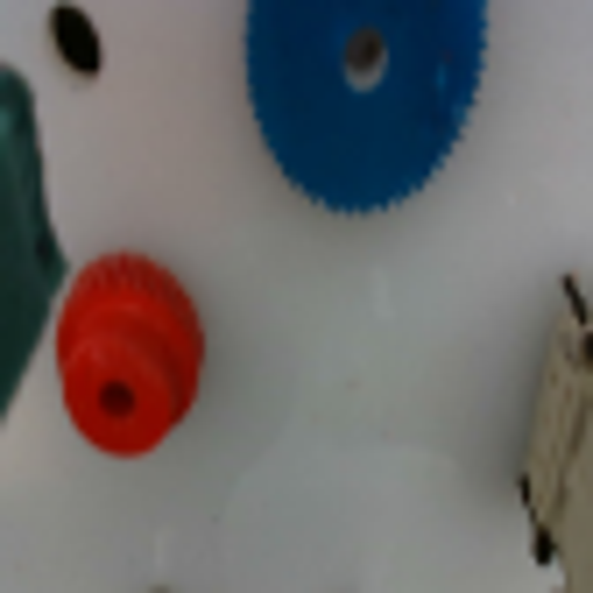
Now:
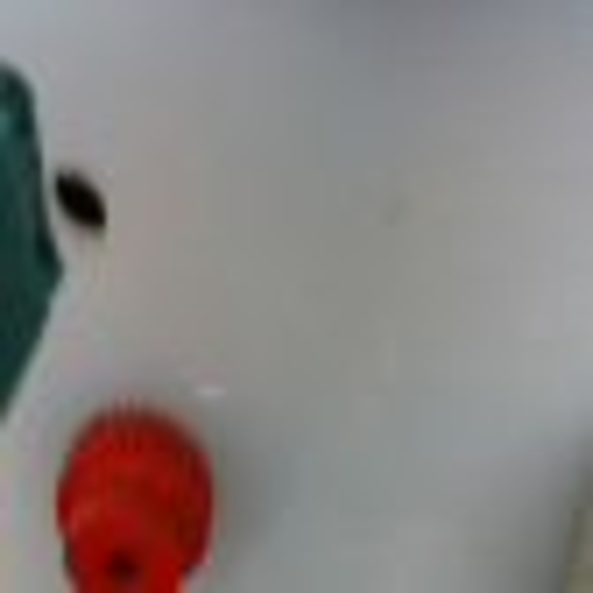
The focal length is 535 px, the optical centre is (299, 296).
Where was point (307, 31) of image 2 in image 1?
out of view
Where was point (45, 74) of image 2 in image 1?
out of view
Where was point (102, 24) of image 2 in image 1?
out of view
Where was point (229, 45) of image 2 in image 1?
out of view
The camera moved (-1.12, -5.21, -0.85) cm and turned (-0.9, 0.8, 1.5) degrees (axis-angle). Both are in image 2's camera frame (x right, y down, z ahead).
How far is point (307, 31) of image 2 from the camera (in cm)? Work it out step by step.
In image 1: out of view, so can't triangulate
Depth: about 23.3 cm
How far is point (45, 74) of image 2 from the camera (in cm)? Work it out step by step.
In image 1: out of view, so can't triangulate
Depth: about 24.2 cm
